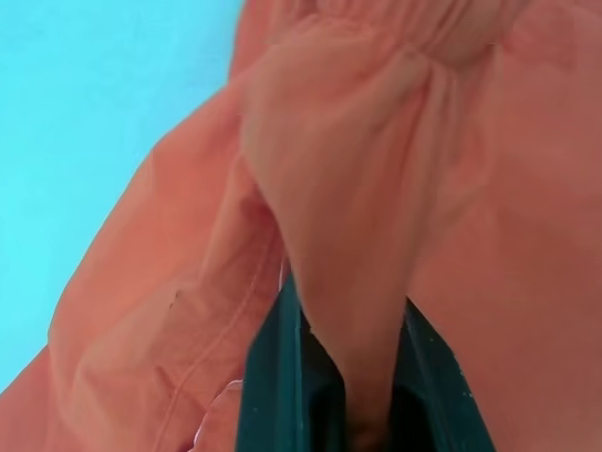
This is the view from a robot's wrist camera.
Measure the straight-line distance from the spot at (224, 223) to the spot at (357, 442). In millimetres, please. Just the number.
48

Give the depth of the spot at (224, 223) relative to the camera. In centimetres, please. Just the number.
8.9

